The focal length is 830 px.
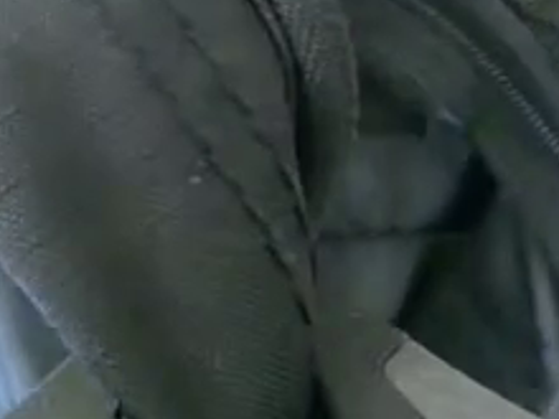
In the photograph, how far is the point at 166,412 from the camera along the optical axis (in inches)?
2.46

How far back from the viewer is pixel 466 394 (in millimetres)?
68

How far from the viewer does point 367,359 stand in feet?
0.24

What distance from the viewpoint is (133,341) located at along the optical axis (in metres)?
0.07

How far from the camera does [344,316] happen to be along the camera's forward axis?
8.2 cm

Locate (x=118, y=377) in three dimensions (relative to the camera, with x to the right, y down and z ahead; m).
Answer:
(-0.013, 0.013, 0.066)

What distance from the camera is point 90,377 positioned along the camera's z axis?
0.07 metres

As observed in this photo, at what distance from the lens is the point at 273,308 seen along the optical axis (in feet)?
0.26

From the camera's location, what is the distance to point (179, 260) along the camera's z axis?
0.08m

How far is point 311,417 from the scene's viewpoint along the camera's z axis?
0.07 m
